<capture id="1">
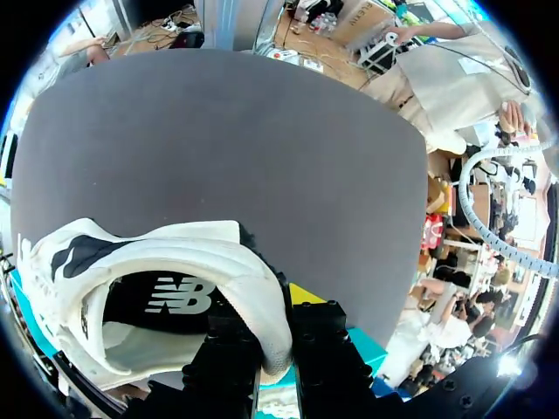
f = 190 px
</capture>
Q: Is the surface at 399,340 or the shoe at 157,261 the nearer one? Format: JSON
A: {"result": "shoe at 157,261"}
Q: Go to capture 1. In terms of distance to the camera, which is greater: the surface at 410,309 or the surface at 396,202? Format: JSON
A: {"result": "surface at 410,309"}
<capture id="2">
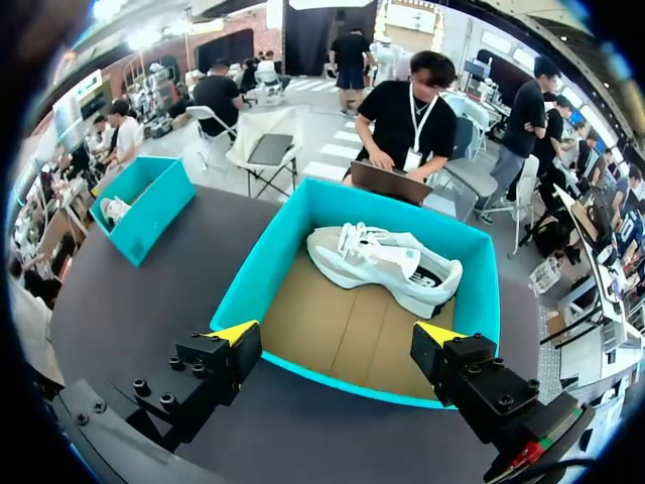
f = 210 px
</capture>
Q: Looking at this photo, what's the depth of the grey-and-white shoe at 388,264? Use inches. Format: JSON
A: {"result_in": 12.1}
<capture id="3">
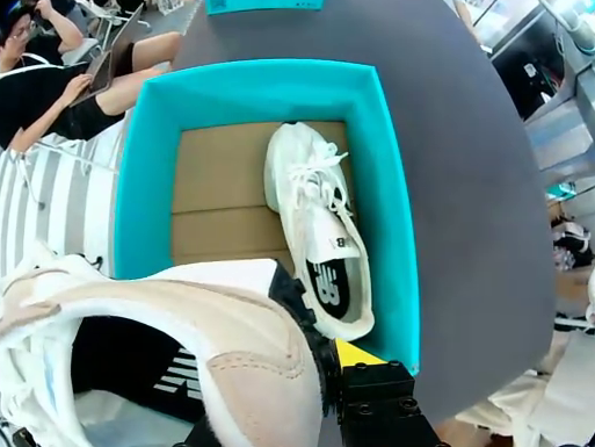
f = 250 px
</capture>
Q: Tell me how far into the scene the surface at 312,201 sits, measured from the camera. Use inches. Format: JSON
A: {"result_in": 10.4}
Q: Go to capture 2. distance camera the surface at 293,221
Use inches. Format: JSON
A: {"result_in": 14.8}
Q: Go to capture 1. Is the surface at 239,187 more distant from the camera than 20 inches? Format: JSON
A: {"result": false}
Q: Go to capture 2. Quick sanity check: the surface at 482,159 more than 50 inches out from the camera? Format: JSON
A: {"result": true}
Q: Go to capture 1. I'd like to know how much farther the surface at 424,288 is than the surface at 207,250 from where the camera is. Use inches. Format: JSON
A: {"result_in": 63.6}
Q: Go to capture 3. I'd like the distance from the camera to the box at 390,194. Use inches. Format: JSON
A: {"result_in": 10.1}
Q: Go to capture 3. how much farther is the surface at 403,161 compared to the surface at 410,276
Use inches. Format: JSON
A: {"result_in": 7.0}
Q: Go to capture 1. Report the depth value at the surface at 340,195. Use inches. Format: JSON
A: {"result_in": 14.8}
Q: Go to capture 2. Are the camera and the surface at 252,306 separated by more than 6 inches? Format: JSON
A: {"result": true}
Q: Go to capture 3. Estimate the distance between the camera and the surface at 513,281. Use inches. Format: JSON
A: {"result_in": 14.9}
